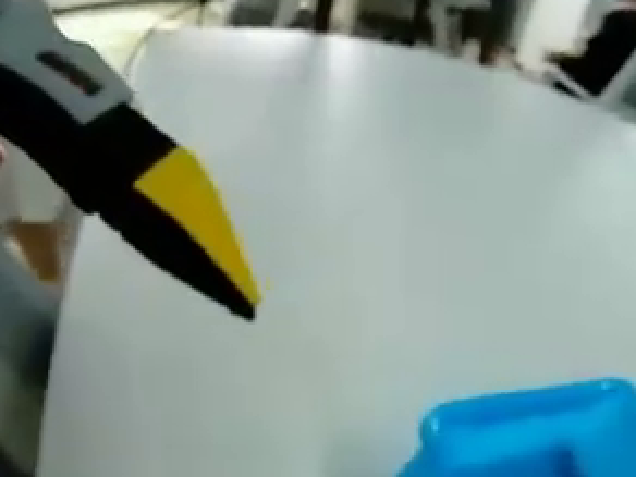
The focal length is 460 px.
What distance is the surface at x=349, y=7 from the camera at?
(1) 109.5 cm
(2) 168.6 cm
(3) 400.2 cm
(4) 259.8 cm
4
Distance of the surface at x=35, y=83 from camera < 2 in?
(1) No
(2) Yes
1
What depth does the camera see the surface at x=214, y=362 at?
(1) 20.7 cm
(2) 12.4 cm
1
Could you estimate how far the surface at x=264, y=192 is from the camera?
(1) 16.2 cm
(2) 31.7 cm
2
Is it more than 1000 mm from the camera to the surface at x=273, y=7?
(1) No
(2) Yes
2
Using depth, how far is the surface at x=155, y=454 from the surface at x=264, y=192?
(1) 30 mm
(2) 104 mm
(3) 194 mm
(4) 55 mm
3
